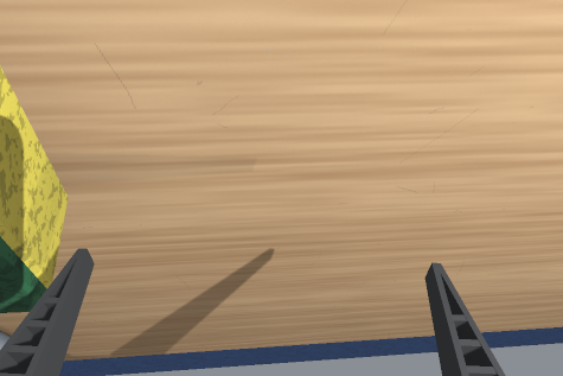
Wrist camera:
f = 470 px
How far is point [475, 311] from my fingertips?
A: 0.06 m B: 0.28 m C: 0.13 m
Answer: B
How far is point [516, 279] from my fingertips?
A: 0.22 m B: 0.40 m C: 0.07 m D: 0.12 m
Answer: A
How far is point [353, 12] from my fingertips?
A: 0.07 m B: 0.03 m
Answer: A
